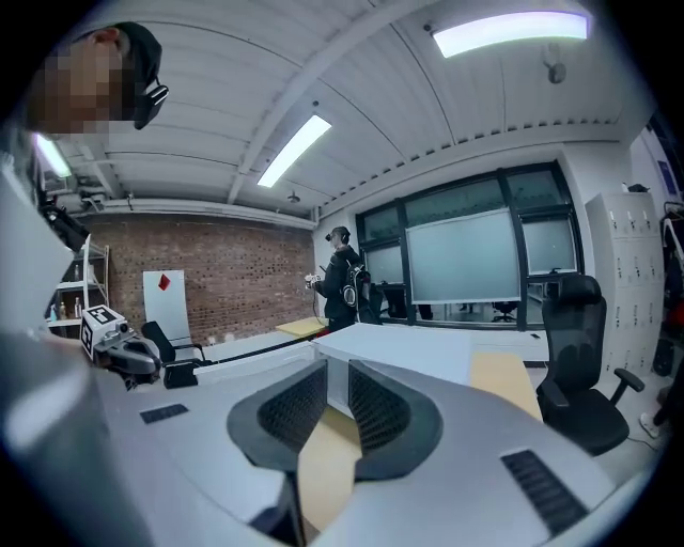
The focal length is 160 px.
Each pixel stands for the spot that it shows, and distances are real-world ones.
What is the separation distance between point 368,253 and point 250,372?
116.92 inches

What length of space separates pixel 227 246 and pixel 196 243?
514 millimetres

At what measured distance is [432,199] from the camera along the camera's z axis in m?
2.297

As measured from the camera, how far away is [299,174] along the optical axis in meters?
2.170

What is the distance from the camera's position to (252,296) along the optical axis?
2672mm

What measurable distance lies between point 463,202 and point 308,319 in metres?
2.909

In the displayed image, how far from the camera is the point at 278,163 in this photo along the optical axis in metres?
1.457

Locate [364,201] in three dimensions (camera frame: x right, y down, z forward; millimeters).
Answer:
(465, -1374, 2687)

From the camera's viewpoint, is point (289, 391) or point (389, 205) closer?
point (289, 391)

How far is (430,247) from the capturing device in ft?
7.655

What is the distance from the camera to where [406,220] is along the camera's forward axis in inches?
102.88

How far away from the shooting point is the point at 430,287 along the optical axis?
2357mm

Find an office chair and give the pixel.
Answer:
[583, 363]

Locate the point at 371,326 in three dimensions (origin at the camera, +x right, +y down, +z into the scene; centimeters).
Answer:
(13.9, 20.3, 66.6)

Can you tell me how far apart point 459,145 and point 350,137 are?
58.13 inches

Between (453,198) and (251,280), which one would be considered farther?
(251,280)

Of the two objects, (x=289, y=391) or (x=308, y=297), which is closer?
(x=289, y=391)

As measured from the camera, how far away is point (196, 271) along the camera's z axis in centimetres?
203.9
